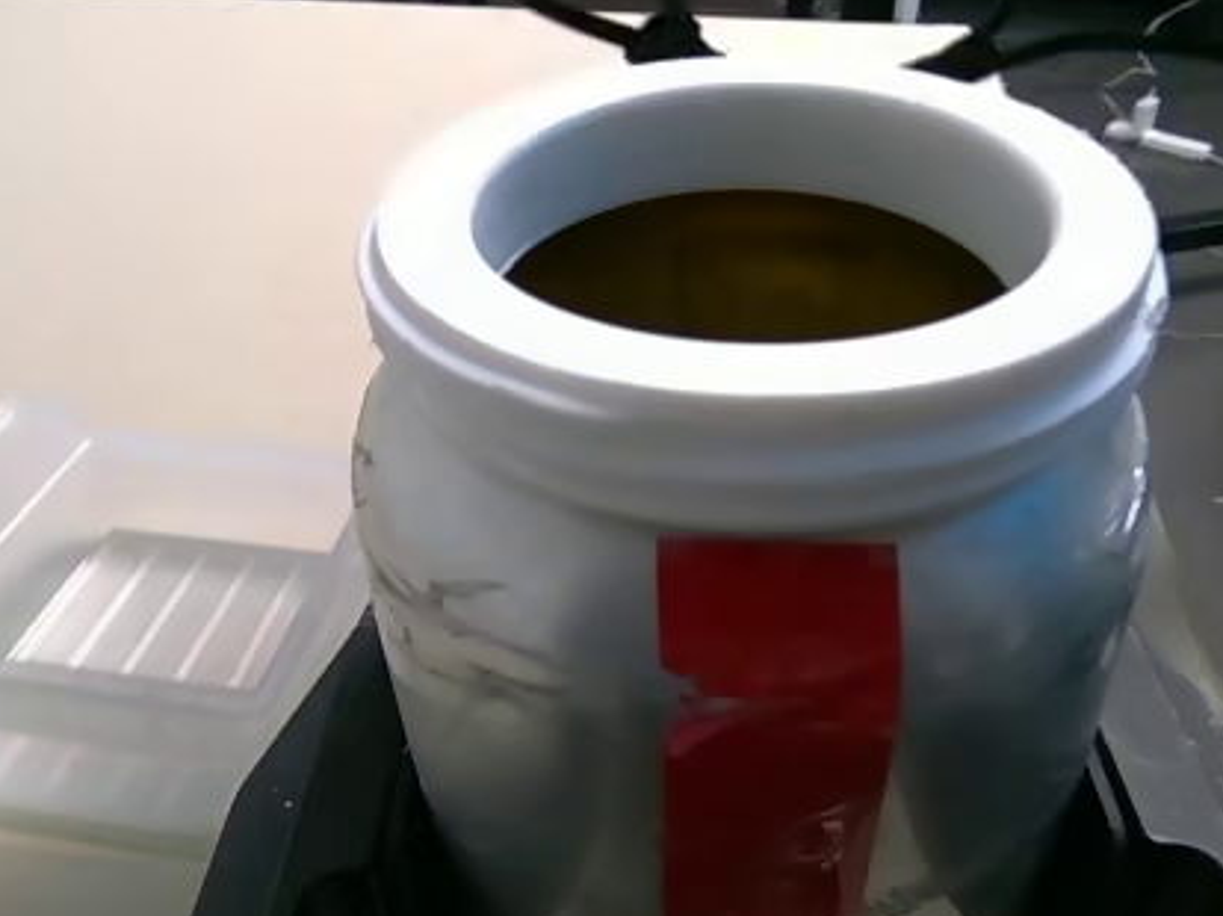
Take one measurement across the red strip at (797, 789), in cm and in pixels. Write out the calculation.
Real size ≈ 1.4 cm
Endpoints: (667, 792), (885, 788)
Size in pixels = sqrt((885 - 667)^2 + (792 - 788)^2) = 218 px
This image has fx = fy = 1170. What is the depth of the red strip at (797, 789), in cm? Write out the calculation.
Distance = focal length * real size / size in pixels = 1170 * 1.4 / 218 = 7.5 cm
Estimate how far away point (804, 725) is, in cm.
7.2
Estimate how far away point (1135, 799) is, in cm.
8.7
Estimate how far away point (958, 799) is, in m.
0.080
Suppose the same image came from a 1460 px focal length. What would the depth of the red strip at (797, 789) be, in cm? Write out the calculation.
Distance = focal length * real size / size in pixels = 1460 * 1.4 / 218 = 9.4 cm
